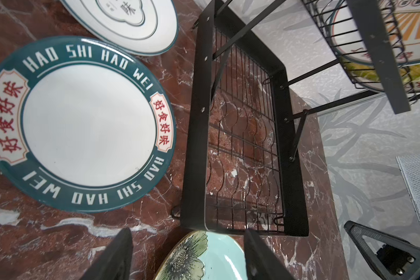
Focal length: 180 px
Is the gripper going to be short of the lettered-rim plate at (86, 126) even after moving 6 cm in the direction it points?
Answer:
Yep.
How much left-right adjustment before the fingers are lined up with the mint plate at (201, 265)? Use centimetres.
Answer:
Right: 1.7 cm.
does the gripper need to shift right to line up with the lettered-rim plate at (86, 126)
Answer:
Nope.
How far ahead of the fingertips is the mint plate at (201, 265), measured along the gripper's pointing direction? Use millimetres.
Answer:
90 mm.
